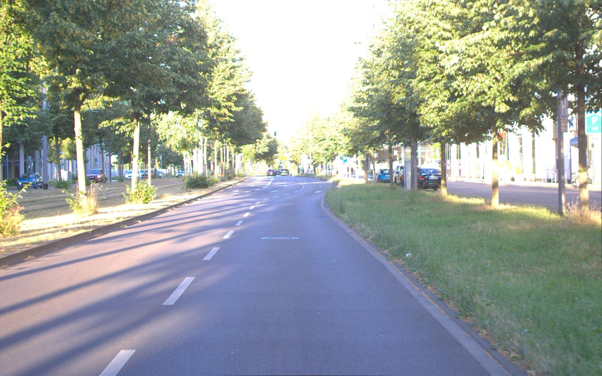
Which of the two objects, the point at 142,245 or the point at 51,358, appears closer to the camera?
the point at 51,358

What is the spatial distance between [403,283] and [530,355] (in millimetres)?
6320

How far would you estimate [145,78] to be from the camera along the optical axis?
3288 cm

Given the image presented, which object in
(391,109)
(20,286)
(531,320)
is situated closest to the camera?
(531,320)

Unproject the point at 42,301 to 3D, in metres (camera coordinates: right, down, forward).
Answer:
(-3.05, 1.39, 12.80)

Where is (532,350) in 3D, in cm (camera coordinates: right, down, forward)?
(187, 132, 861)

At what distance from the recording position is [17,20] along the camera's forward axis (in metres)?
22.3

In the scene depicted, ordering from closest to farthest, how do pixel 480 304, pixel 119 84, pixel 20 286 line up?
1. pixel 480 304
2. pixel 20 286
3. pixel 119 84

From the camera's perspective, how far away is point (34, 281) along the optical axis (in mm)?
15258

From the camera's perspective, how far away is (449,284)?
1325cm

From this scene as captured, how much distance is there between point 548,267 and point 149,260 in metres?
7.21

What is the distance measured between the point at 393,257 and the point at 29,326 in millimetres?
9329

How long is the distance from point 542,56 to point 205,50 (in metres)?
22.0

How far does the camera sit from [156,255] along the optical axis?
1976cm

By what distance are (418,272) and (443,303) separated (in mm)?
3108

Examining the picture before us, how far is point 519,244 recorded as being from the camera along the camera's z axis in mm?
19015

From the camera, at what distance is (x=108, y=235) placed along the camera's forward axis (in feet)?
82.8

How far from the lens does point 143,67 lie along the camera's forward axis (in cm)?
3067

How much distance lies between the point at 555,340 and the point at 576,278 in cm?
512

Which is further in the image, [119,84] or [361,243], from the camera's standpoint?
[119,84]

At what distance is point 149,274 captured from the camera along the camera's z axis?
16.2m

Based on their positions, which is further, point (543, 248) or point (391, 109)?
point (391, 109)

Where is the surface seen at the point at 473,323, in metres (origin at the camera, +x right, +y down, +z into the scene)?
(1.73, 1.37, 10.64)
